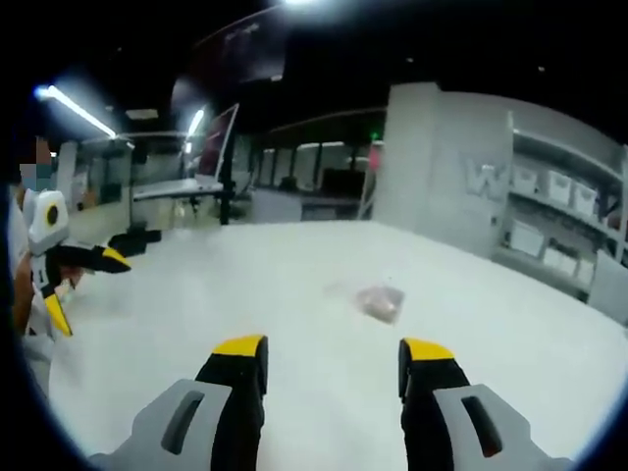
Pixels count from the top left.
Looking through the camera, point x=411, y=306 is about 1.1 feet away.
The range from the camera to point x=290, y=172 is 14.3 feet.
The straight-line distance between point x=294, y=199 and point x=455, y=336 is 7.2 feet.
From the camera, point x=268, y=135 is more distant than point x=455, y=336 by 13.0 feet.
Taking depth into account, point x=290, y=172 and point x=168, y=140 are 9.6 feet apart.
